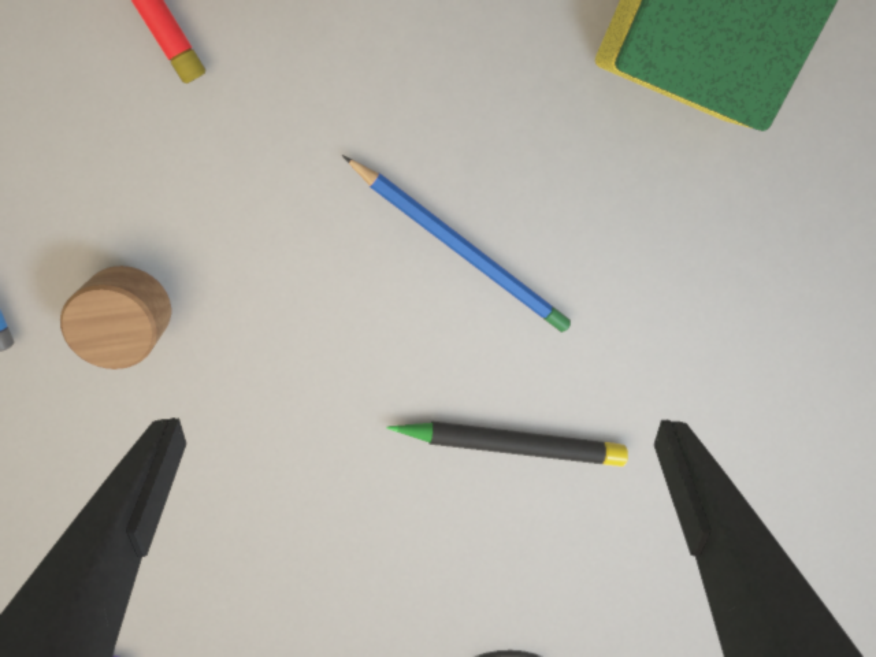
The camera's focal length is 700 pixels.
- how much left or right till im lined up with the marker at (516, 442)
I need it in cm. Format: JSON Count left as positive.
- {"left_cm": -4.3}
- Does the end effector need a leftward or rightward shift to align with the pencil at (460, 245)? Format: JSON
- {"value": "right"}
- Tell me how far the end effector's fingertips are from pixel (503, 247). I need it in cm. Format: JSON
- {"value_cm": 16.6}
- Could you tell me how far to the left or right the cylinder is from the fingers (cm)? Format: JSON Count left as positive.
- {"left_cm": 12.2}
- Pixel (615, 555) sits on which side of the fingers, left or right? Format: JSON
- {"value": "right"}
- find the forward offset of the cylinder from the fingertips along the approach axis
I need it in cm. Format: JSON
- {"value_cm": 11.3}
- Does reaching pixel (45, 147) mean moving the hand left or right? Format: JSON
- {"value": "left"}
